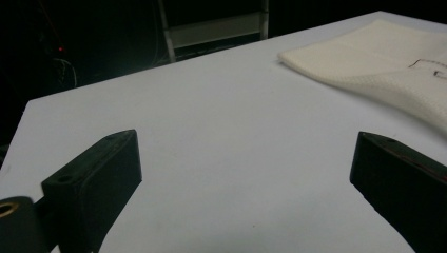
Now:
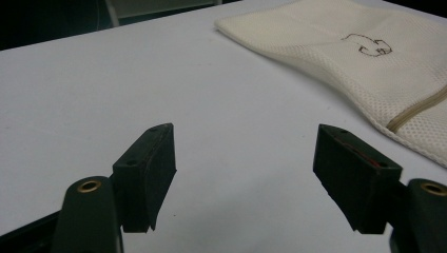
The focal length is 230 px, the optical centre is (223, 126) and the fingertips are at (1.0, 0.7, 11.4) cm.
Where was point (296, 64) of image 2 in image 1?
[370, 92]
